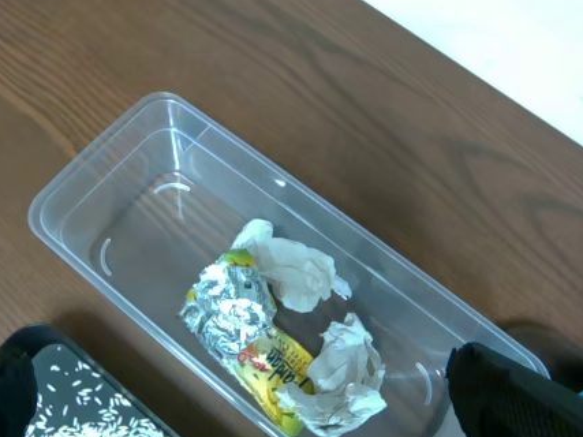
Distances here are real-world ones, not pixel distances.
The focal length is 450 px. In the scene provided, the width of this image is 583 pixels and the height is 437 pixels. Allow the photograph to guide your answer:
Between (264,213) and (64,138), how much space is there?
196 mm

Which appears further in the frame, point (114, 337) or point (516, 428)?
point (114, 337)

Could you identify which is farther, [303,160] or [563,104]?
[563,104]

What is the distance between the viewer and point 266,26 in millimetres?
471

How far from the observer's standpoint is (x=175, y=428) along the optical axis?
1.030ft

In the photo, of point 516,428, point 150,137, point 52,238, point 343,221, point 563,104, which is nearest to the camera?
point 516,428

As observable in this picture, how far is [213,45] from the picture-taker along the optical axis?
17.65 inches

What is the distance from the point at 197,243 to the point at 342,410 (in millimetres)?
168

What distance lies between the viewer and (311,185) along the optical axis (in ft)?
1.350

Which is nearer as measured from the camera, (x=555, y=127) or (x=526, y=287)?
(x=526, y=287)

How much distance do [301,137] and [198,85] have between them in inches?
4.45

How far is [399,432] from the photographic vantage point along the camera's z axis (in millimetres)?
348

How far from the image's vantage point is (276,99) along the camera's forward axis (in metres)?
0.439

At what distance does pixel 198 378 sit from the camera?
32.9 cm

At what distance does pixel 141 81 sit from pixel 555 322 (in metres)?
0.434

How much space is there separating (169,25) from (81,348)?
12.93 inches

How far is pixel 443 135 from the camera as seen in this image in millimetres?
463

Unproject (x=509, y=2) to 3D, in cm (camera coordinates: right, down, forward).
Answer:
(20.0, -20.0, 43.0)

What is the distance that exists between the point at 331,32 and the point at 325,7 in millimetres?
36

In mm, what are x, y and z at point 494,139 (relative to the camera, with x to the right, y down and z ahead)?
(204, -80, 474)

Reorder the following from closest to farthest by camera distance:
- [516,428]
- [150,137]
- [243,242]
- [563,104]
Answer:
[516,428]
[150,137]
[243,242]
[563,104]

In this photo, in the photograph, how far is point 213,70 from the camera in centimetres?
43.7

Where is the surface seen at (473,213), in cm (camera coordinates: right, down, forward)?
(16.7, -0.5, 43.5)
